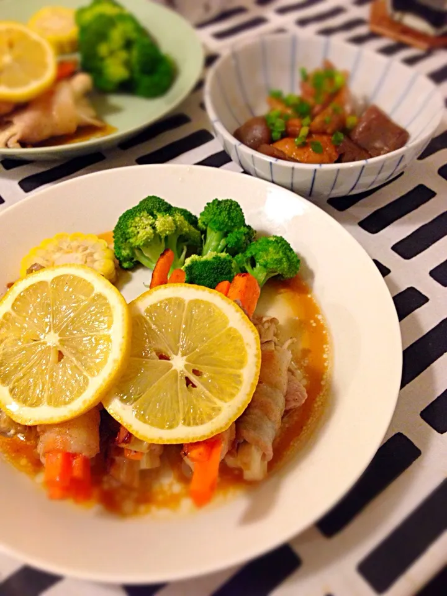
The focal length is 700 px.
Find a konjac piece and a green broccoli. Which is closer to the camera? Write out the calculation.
Konjac piece: at (379, 133), depth ≈ 38.5 cm
Green broccoli: at (154, 233), depth ≈ 33.4 cm
Compare the depths: 33.4 < 38.5
Closer: green broccoli
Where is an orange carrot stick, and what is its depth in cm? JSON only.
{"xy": [204, 469], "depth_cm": 27.1}
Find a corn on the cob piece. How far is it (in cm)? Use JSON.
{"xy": [73, 253], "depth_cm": 33.6}
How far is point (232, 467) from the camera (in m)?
0.29
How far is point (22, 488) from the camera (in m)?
0.28
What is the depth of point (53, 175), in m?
0.40
